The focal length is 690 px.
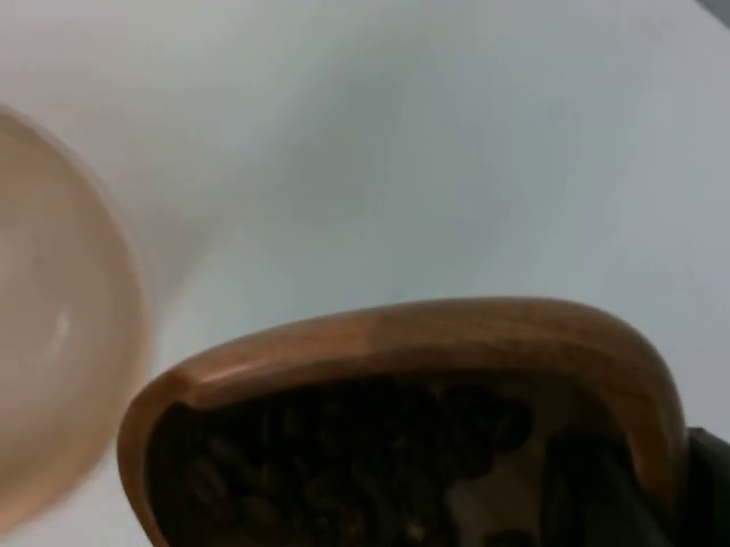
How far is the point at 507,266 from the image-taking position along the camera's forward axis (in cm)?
37.9

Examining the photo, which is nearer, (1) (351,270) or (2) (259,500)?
(2) (259,500)

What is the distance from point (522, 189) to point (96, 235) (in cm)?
22.4

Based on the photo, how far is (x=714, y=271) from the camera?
0.40 meters

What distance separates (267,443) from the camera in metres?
0.13

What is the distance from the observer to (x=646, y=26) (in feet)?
1.32

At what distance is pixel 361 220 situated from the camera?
0.37 m

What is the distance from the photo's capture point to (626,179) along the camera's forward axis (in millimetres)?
395

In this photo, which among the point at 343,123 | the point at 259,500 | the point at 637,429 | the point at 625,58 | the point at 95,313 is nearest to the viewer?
the point at 637,429

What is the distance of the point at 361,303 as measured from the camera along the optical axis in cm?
36.4

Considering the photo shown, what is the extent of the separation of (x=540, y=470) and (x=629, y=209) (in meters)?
0.31

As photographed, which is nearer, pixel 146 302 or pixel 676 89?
pixel 146 302

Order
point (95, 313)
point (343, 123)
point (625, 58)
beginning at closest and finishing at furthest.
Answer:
point (95, 313), point (343, 123), point (625, 58)

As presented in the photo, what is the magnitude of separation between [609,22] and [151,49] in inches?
9.99

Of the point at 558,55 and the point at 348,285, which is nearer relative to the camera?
the point at 348,285

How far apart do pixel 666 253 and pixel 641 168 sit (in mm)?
50

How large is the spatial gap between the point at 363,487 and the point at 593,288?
0.29 m

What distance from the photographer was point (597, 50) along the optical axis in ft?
1.30

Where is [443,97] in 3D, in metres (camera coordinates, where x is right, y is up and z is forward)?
(0.043, 0.107, 0.380)

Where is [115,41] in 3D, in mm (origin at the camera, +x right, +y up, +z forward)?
(-125, 127, 353)

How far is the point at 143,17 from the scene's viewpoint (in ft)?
1.17

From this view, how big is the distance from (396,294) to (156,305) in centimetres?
12.2

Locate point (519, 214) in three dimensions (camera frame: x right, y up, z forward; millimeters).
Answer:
(86, 43, 382)
